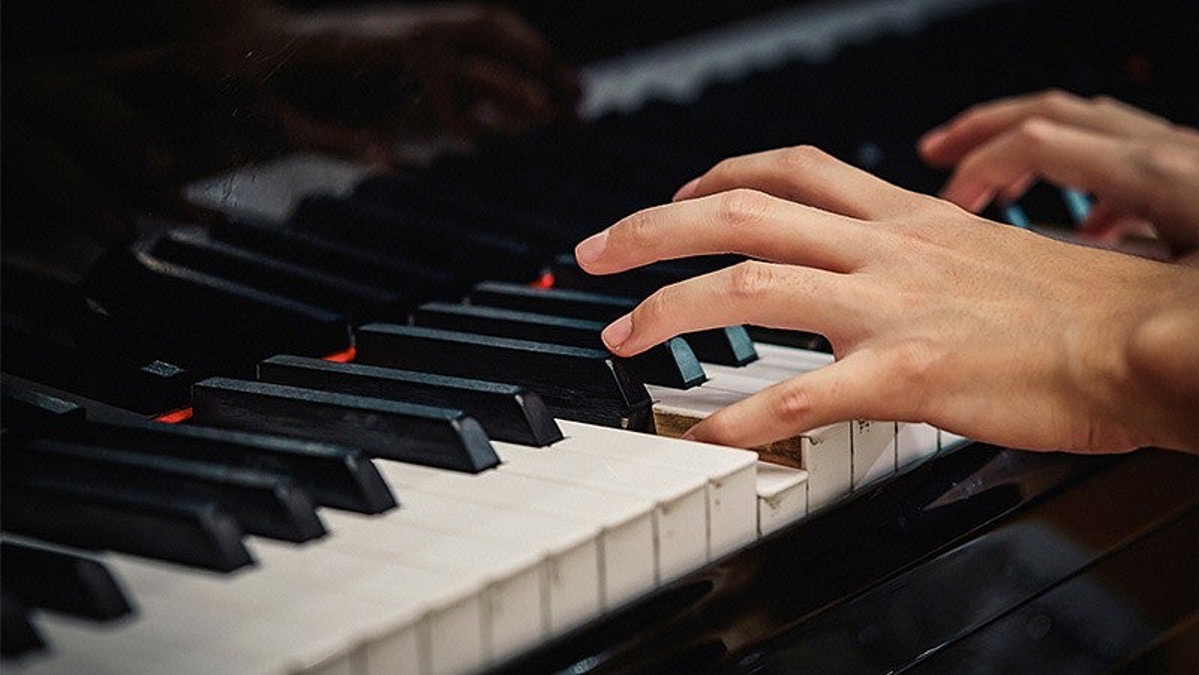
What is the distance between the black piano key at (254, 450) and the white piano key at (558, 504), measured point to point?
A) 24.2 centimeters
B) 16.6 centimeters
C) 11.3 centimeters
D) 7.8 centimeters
D) 7.8 centimeters
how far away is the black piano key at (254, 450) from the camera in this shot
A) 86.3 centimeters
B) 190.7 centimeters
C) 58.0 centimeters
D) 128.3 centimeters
C) 58.0 centimeters
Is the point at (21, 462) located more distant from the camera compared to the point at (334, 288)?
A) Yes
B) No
B) No
